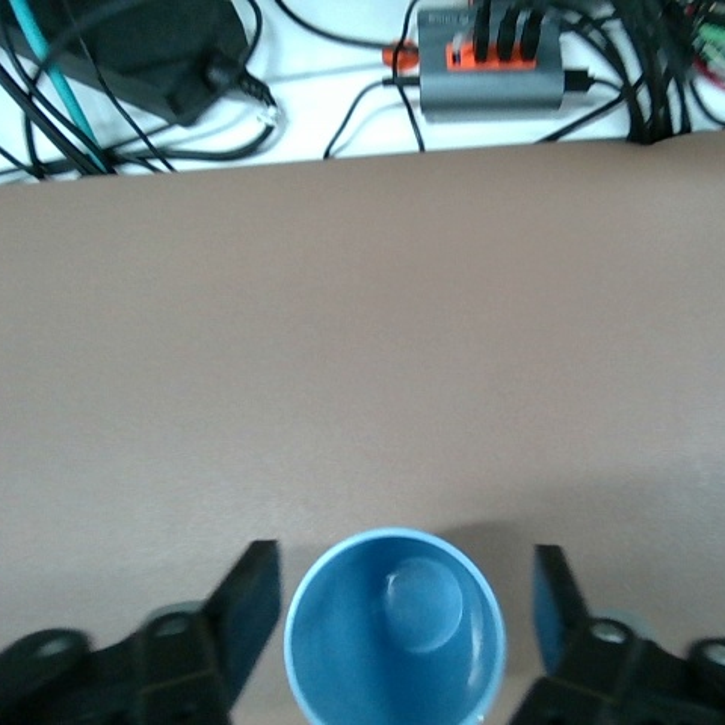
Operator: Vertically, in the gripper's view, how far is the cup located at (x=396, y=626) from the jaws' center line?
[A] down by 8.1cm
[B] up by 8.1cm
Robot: A
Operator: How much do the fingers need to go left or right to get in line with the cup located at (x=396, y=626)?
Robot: left by 1.4cm
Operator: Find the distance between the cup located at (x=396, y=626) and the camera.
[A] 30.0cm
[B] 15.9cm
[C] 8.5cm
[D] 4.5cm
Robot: A
